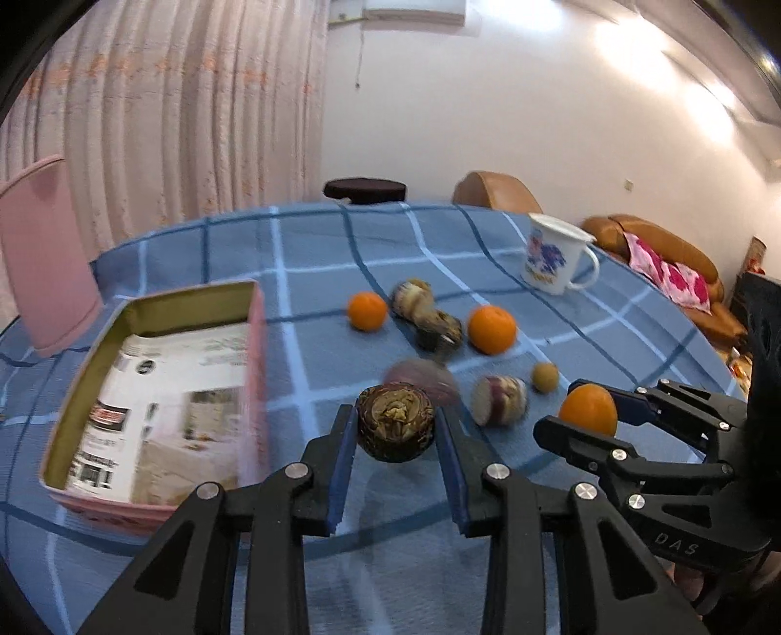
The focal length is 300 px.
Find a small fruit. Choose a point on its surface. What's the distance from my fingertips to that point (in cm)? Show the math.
Where the fingertips would meet: pixel (393, 415), depth ≈ 13.1 cm
Small fruit: pixel (492, 329), depth ≈ 25.0 cm
Forward = object depth - fingertip depth = 25.0 - 13.1 = 11.9 cm
Right of the fingertips ≈ 8.5 cm
Down from the fingertips ≈ -4.1 cm
Straight-line distance = √(forward² + right² + down²) = √(11.9² + 8.5² + (-4.1)²) = 15.2 cm
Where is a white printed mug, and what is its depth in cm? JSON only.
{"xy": [557, 243], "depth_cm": 34.6}
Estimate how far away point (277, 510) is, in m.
0.06
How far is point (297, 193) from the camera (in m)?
2.04
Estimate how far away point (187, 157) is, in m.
0.93
